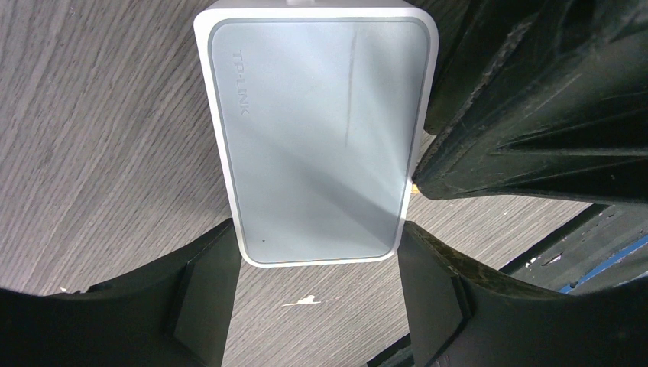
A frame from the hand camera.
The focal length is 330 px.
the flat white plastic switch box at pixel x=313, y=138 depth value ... 11.0 centimetres
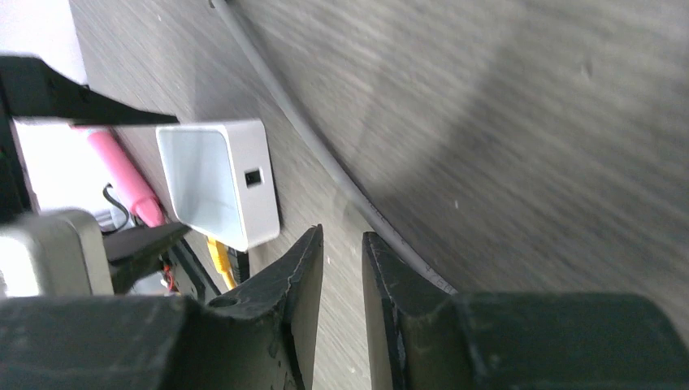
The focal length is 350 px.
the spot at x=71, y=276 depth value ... 9.4 centimetres
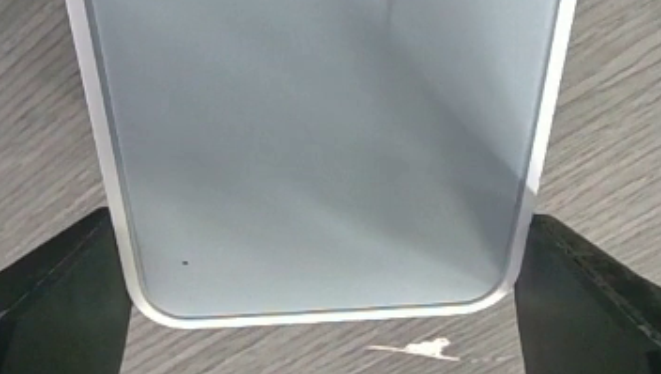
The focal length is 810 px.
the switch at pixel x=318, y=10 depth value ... 11.1 centimetres
